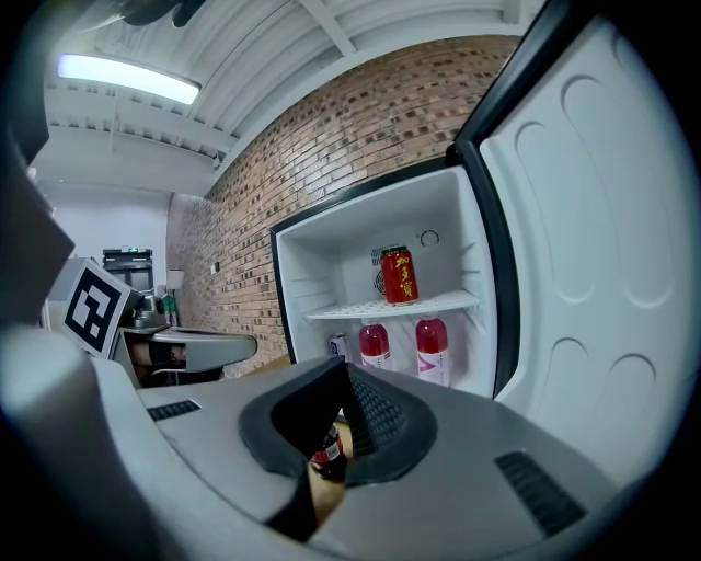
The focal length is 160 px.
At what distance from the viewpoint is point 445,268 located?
374mm

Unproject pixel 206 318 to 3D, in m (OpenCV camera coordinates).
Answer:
(-1.857, 0.532, 1.695)

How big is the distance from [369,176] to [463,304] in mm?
649

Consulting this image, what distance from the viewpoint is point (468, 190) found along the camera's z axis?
18.3 centimetres

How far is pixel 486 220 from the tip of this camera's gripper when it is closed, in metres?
0.20

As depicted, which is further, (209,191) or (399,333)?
(209,191)

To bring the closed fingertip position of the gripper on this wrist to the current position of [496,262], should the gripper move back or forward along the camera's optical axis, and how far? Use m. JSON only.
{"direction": "forward", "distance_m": 0.034}

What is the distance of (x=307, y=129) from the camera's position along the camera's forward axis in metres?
0.79

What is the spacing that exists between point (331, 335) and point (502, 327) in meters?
0.38

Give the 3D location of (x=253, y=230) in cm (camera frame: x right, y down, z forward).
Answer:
(-68.3, -32.5, 104.1)

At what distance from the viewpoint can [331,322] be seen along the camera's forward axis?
1.507 feet

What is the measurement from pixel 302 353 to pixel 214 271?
168.7 cm

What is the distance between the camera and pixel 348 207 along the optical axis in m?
0.28

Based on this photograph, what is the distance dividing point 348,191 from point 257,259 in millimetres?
985

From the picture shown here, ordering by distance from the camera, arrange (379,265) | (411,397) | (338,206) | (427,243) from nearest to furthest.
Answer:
(411,397), (338,206), (427,243), (379,265)

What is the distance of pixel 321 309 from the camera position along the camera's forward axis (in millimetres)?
431

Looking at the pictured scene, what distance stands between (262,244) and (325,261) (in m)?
0.74

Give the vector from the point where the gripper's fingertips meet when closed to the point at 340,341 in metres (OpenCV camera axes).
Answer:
(-0.020, 0.106, 0.287)

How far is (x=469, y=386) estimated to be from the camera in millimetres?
282

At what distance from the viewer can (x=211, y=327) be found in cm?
161.8

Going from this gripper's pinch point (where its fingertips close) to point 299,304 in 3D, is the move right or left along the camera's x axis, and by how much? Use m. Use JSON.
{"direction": "left", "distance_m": 0.113}

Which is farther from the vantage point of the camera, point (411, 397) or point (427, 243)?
point (427, 243)

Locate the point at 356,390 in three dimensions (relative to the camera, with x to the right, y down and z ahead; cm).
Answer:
(0.3, 6.7, 8.6)

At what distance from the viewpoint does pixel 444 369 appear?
281 mm

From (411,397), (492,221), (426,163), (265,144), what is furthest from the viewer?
(265,144)

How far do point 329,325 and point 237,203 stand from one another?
1350 millimetres

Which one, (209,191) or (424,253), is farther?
(209,191)
